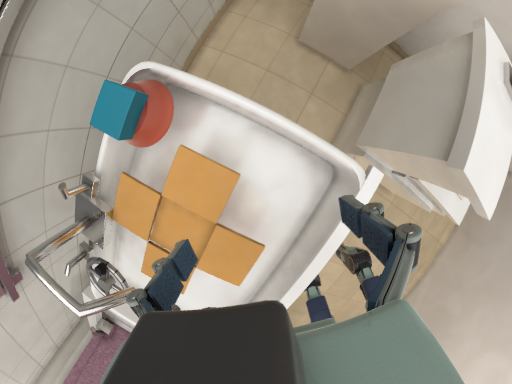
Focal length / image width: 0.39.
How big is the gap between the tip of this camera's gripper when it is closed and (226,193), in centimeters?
15.6

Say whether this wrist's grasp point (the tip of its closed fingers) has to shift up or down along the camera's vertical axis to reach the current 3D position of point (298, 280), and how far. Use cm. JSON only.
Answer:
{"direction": "down", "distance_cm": 13.6}

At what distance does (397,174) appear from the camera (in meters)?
0.69

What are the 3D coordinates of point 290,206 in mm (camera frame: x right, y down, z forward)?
(78, 33, 443)

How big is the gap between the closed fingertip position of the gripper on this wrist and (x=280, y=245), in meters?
0.32

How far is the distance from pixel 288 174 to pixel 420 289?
7.018 ft

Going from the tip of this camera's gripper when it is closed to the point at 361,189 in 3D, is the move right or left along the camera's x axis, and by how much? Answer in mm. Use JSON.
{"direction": "right", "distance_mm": 169}

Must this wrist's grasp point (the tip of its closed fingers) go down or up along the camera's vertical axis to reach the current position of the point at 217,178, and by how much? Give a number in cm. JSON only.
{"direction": "up", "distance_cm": 5.6}

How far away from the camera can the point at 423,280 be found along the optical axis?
1.38 meters

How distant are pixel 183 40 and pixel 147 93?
0.87 metres

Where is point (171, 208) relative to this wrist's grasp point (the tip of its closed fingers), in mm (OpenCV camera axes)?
(-159, -5, 163)

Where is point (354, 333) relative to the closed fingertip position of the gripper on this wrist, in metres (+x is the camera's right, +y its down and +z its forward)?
(0.016, -0.002, -0.135)

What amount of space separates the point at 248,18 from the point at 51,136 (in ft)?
3.99

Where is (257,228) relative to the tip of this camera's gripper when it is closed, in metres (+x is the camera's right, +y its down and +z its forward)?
(-0.004, 0.051, 0.291)

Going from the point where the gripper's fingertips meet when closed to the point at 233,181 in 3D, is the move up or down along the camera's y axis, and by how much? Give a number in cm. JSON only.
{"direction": "up", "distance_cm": 5.1}

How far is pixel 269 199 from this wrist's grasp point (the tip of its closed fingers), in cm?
27.2

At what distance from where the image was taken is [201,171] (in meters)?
0.30

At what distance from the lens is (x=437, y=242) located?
130.9 cm

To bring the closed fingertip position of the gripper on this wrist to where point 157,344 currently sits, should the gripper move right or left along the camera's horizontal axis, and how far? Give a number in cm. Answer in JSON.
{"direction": "left", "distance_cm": 2.4}

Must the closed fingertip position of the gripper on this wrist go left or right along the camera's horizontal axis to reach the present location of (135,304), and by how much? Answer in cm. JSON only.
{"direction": "left", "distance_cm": 8.1}
